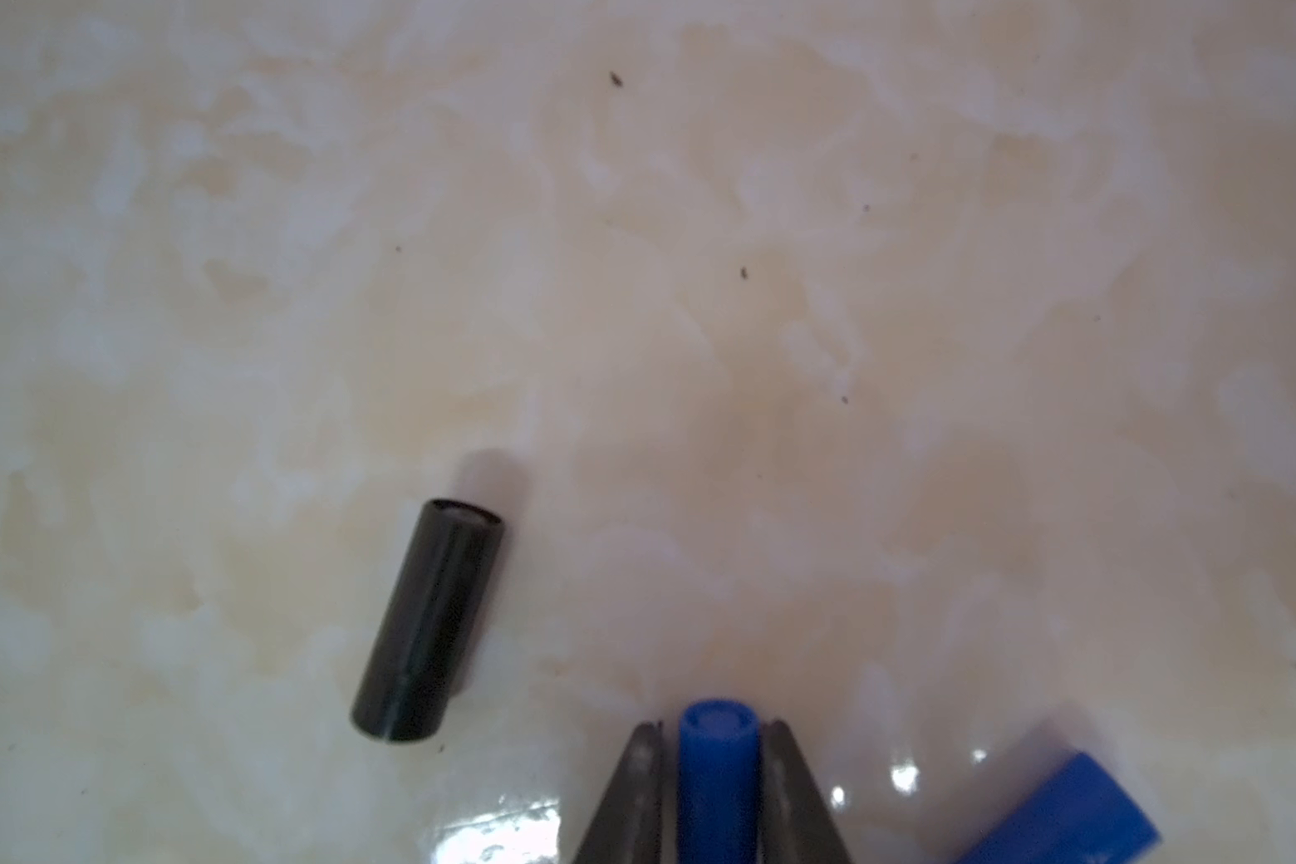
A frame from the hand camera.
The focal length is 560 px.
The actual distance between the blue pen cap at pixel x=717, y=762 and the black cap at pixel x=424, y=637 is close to 51 millimetres.
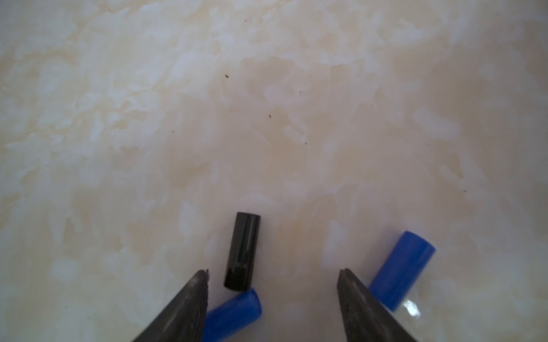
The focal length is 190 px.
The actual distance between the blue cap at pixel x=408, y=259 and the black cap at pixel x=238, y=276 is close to 81 millimetres.
